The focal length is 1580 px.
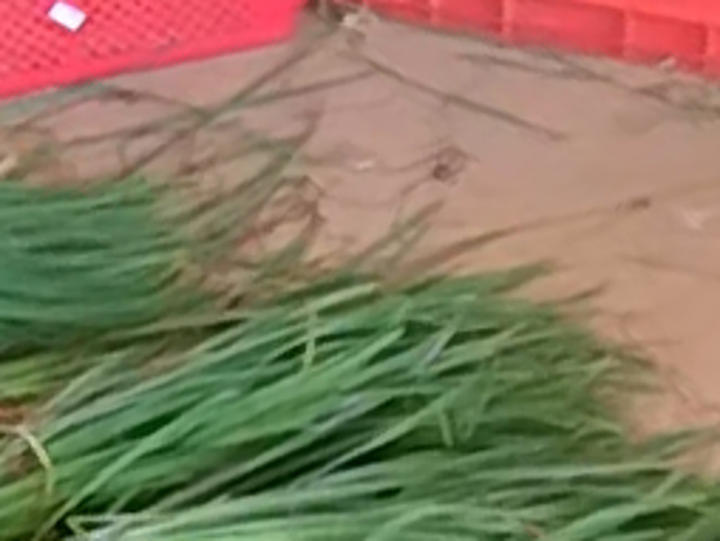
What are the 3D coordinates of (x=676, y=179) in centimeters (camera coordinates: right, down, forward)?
(29.5, -8.6, 149.3)

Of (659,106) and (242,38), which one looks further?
(242,38)

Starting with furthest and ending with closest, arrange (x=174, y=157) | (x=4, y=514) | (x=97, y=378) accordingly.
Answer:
1. (x=174, y=157)
2. (x=97, y=378)
3. (x=4, y=514)

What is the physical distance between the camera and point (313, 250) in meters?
1.440

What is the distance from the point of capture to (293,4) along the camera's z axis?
1.788 meters

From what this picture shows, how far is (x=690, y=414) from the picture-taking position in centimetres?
124.2

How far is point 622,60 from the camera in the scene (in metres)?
1.656

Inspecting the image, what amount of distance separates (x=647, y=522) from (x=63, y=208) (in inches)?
25.22

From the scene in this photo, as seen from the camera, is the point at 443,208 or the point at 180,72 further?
the point at 180,72

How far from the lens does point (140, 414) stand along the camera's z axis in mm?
1158

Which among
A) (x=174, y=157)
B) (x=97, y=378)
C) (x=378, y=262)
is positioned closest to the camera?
(x=97, y=378)

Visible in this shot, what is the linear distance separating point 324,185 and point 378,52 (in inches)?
10.23

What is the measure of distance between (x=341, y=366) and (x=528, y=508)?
0.180 m

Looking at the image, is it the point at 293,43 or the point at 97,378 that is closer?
the point at 97,378

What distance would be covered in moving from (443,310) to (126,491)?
30.0 cm

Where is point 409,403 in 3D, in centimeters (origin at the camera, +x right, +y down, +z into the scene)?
(3.6, 9.7, 117.0)

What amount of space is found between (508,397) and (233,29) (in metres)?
0.724

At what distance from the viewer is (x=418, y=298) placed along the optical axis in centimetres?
127.0

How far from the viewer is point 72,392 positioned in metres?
1.196

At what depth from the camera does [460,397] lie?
118.5 centimetres

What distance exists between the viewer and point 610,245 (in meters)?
1.421

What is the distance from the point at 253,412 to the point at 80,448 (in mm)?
127

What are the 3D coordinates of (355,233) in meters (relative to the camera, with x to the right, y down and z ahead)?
(-0.004, -0.034, 1.453)
